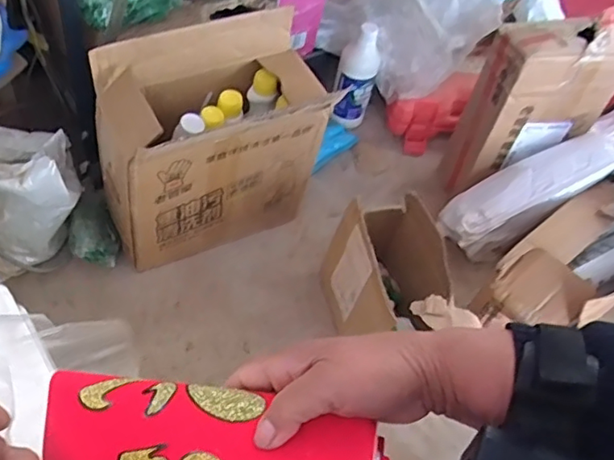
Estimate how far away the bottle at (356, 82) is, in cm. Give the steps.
Edges: (372, 22), (341, 125)
True size ≈ 18.1 cm
Size in the image = √((372 - 341)² + (125 - 22)²) = 108 px
Focal length ≈ 580 px
Depth = focal length · true size / size in the image = 580 · 18.1 / 108 = 97.2 cm
